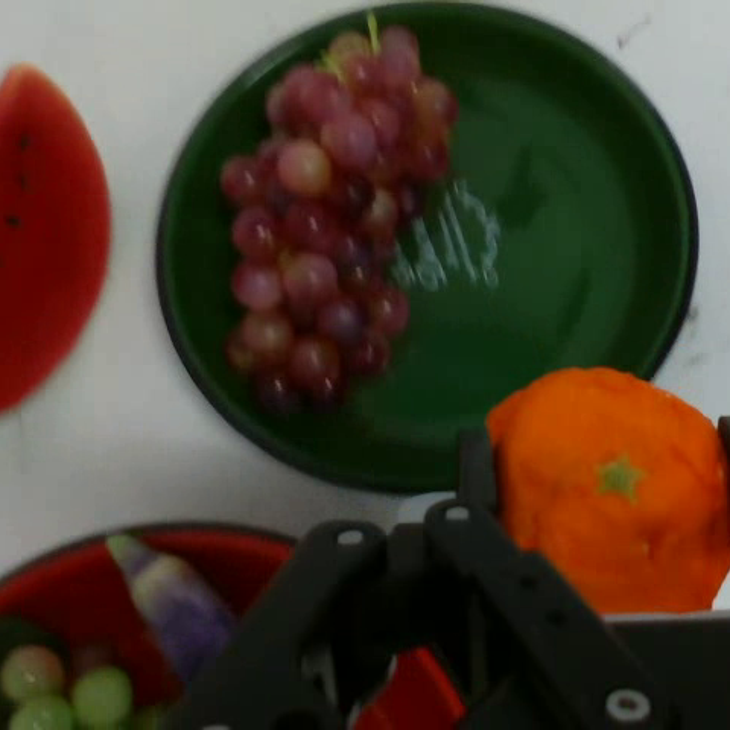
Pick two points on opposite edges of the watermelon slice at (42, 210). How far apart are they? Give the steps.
Physical size: about 12.3 cm
Opposite edges: (42, 73), (42, 384)
Size in pixels = 384 - 73 = 311 px
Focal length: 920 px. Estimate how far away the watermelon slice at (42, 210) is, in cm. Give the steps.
Depth = focal length * physical size / size in pixels = 920 * 12.3 / 311 = 36.4 cm
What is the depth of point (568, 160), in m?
0.41
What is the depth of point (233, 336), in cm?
37.4
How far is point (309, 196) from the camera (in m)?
0.35
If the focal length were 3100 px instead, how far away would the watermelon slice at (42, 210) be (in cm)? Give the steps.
Depth = focal length * physical size / size in pixels = 3100 * 12.3 / 311 = 122.6 cm
